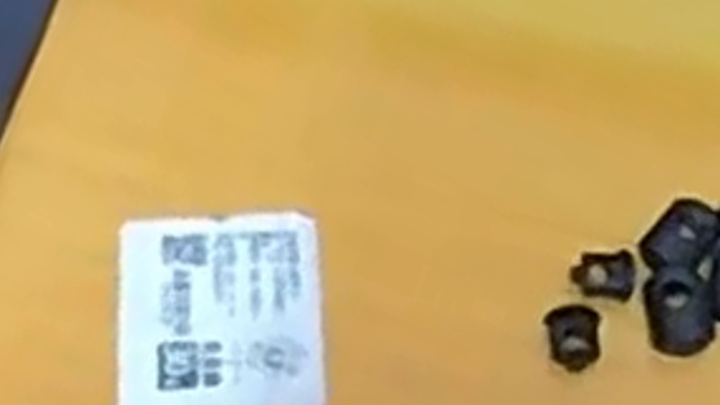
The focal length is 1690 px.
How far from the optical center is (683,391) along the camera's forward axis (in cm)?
41.0

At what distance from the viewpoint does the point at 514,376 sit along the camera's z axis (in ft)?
1.332

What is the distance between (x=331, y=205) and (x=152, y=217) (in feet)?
0.149

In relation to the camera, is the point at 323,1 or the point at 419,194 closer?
the point at 419,194

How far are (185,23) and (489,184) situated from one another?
0.101m

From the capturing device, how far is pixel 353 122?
45.7cm

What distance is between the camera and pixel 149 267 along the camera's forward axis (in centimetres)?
42.0

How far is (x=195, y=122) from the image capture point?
45.3 cm

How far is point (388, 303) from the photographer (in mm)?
415

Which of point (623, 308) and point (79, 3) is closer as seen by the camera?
point (623, 308)

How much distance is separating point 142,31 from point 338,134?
6.5 centimetres

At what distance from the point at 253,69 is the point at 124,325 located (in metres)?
0.092

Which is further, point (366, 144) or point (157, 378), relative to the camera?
point (366, 144)

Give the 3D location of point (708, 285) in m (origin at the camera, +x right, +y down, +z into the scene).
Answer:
(0.085, 0.020, 0.412)

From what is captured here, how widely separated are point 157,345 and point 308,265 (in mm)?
42

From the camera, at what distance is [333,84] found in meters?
0.469

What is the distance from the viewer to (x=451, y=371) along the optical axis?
1.333 ft

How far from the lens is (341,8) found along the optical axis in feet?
1.603

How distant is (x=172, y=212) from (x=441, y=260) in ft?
0.230

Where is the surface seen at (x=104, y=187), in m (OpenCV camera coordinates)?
(-0.066, -0.004, 0.437)

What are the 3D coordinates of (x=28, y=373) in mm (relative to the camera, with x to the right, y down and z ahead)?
(-79, 41, 406)
